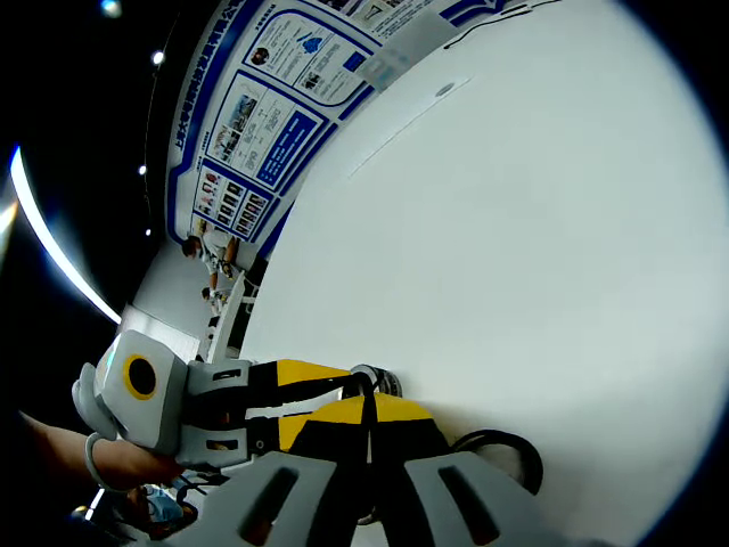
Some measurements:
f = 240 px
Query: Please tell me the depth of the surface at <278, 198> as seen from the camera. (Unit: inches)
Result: I'd estimate 104.6 in.
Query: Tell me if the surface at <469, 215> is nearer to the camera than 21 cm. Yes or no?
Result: yes
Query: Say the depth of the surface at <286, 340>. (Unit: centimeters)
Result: Roughly 32.6 cm.
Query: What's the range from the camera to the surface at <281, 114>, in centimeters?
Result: The depth is 172.3 cm.
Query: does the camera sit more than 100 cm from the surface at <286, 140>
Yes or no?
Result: yes
